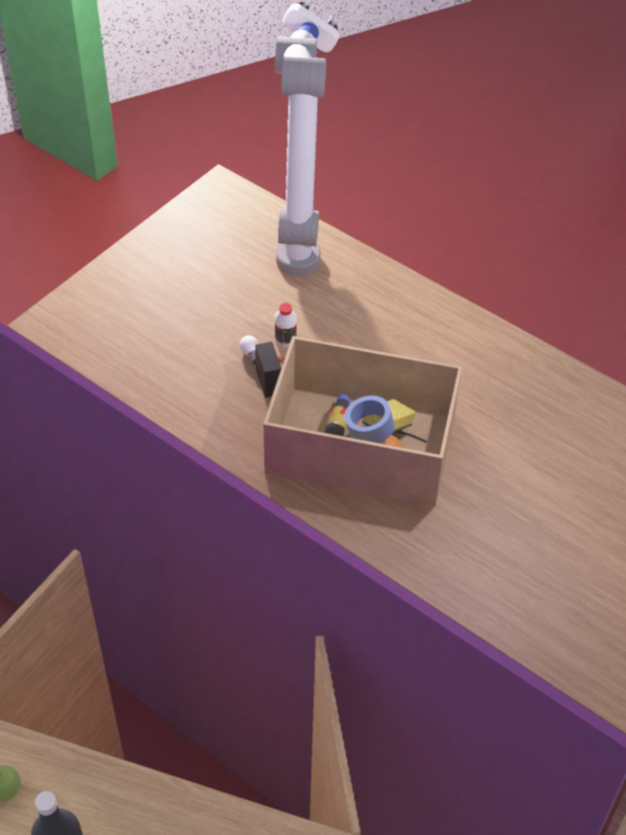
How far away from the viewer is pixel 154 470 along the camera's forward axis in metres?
2.556

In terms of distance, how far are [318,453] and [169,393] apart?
1.438 ft

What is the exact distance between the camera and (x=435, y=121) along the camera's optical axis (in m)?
5.074

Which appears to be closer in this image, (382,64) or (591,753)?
(591,753)

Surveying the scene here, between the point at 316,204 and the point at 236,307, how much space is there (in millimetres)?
1628

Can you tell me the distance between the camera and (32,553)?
3.324 m

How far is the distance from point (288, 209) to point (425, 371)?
22.61 inches

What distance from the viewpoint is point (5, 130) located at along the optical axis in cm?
498.4

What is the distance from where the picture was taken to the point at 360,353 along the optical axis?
291.7 centimetres

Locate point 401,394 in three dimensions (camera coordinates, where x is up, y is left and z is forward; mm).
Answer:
(52, -200, 2989)

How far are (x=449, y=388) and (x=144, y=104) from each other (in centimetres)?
263.6

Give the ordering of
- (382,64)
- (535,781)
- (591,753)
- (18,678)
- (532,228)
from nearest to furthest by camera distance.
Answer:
1. (591,753)
2. (535,781)
3. (18,678)
4. (532,228)
5. (382,64)

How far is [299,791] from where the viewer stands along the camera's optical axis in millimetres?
3146

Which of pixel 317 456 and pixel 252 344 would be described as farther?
pixel 252 344

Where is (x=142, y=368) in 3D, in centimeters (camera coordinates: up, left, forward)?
(11.5, 39.9, 309.4)

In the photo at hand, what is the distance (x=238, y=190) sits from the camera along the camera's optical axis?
137.82 inches

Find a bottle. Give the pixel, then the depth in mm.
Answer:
[337, 417], 2932 mm

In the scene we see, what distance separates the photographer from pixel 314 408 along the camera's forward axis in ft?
9.911
